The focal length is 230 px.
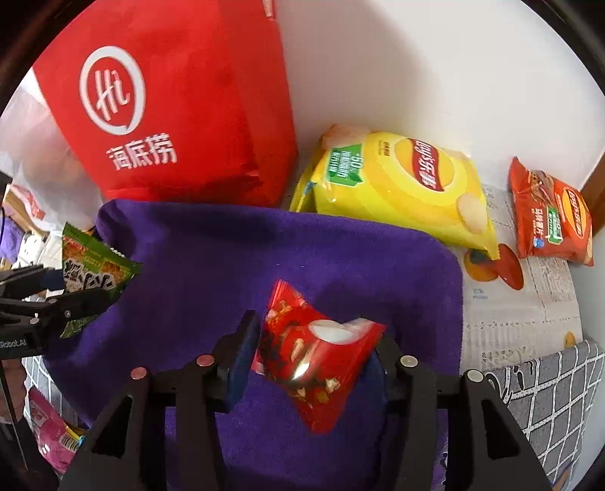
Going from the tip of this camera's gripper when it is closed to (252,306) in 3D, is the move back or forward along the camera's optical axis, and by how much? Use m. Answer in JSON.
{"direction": "forward", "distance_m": 0.031}

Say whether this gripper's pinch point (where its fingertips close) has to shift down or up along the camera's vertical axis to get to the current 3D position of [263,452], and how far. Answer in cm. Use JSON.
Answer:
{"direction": "down", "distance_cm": 8.6}

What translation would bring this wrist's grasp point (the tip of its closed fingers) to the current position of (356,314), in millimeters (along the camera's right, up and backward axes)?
(32, -2, -22)

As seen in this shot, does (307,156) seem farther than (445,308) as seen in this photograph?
Yes

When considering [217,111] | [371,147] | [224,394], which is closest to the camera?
[224,394]

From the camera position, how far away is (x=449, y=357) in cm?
11.2

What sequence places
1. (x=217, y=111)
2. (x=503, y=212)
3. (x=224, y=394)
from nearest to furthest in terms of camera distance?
(x=224, y=394), (x=217, y=111), (x=503, y=212)

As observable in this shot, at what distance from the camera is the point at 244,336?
0.301 ft

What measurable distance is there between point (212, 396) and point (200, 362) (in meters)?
0.016

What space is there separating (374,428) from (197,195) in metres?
0.214

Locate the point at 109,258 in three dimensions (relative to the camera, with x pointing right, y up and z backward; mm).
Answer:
(-143, 0, -124)

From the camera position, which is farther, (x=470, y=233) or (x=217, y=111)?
(x=470, y=233)

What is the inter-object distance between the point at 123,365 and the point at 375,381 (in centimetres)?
19.7

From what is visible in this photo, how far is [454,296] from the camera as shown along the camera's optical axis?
0.134 meters

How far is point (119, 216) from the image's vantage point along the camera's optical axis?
0.195 meters

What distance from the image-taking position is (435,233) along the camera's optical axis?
16.3cm

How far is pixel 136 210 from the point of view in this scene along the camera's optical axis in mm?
192

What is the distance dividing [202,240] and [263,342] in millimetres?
127

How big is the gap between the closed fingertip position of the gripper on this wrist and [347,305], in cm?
3.7

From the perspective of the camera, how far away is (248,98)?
0.369 feet

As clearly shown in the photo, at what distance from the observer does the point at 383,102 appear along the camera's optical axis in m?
0.185

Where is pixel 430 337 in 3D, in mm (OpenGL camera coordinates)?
(74, -48, -122)

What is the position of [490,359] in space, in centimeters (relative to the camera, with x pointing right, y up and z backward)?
(13.9, -7.7, -12.3)

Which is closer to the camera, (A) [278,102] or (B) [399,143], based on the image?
(A) [278,102]

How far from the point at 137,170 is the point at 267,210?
133mm

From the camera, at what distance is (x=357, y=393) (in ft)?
0.405

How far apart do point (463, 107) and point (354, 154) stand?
0.462 feet
